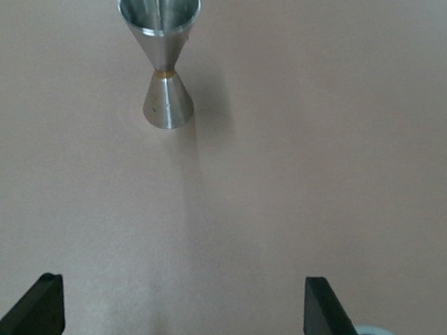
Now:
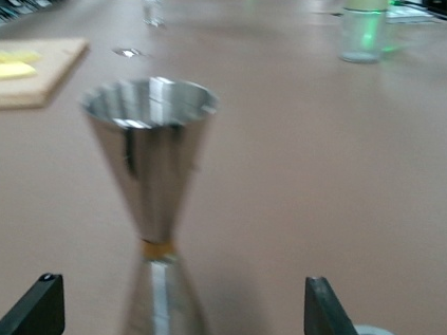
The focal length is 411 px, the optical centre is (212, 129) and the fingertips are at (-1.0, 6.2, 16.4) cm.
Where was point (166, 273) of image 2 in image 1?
[168, 82]
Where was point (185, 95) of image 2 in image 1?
out of view
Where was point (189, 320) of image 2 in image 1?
[182, 101]
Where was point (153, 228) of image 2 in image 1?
[161, 64]
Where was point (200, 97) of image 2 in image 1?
out of view
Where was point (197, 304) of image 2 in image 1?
[186, 93]
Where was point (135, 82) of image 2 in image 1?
out of view
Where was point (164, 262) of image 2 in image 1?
[168, 78]
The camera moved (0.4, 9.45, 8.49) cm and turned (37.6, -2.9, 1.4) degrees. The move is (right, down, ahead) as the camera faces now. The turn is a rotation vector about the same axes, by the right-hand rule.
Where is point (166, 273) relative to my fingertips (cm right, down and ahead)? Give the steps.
Same point in image 1: (168, 82)
Lens distortion: small
Without the rotation = (168, 82) rotated by (-37.6, 2.9, -1.4) degrees = (187, 377)
Disparity in y = 377 − 273 = 104 px
Pixels from centre = 377 − 129 = 248 px
Depth = (focal length × move down − pixels from centre × move ahead) / disparity = (411 × 9.45 − 248 × 8.49) / 104 = (3883.95 − 2105.52) / 104 = 1778.43 / 104 = 17.1 cm
Right of the camera = (x − centre x) × depth / focal length = (166 − 212) × 17.1 / 411 = -1.9 cm
Down from the camera = (y − centre y) × depth / focal length = (273 − 129) × 17.1 / 411 = 6.0 cm
From the fingertips = (right, down, depth) − fingertips = (-1.9, 6.0, 17.1) − (-1.0, 6.2, 16.4) = (-0.9, -0.2, 0.7) cm
Between the fingers? maybe
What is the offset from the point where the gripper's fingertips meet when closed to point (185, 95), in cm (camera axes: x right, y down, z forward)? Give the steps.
Same point in image 1: out of view, so can't triangulate
Depth by eye ≈ 15.2 cm
Right of the camera = (x − centre x) × depth / focal length = (185 − 212) × 15.2 / 411 = -1.0 cm
Down from the camera = (y − centre y) × depth / focal length = (95 − 129) × 15.2 / 411 = -1.3 cm
From the fingertips = (right, down, depth) − fingertips = (-1.0, -1.3, 15.2) − (-1.0, 6.2, 16.4) = (0.0, -7.5, -1.2) cm
Between the fingers? no
